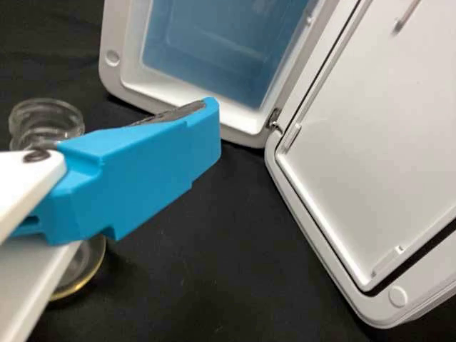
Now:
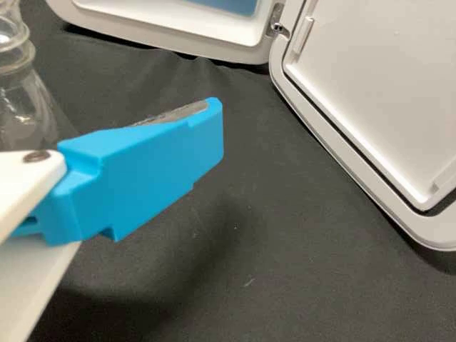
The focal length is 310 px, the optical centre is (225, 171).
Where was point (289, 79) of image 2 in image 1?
[278, 166]
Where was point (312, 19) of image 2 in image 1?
[299, 126]
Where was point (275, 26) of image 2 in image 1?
[273, 124]
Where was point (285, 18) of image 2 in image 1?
[280, 120]
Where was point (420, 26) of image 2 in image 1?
[371, 152]
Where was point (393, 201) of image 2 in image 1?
[345, 281]
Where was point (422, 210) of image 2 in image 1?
[364, 290]
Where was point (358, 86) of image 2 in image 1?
[327, 184]
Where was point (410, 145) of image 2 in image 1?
[359, 237]
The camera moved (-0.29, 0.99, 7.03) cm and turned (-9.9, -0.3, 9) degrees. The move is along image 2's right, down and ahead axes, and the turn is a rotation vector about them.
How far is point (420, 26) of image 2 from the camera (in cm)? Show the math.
In image 1: (371, 152)
Lens distortion: small
Corrected for the turn = (371, 152) rotated by (9.9, 0.3, -9) degrees = (369, 73)
Parallax in x = 369 − 420 = -51 px
Pixels from centre = 369 − 225 = 144 px
Depth = (focal length × move right − pixels from centre × move ahead) / parallax = (310 × (-0.29) − 144 × 7.03) / (-51) = (-89.9 − 1012.32) / (-51) = -1102.22 / (-51) = 21.6 cm
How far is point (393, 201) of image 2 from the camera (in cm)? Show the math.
In image 1: (345, 281)
Lens distortion: small
Corrected for the turn = (345, 281) rotated by (9.9, 0.3, -9) degrees = (353, 205)
Parallax in x = 353 − 393 = -40 px
Pixels from centre = 353 − 225 = 128 px
Depth = (focal length × move right − pixels from centre × move ahead) / parallax = (310 × (-0.29) − 128 × 7.03) / (-40) = (-89.9 − 899.84) / (-40) = -989.74 / (-40) = 24.7 cm
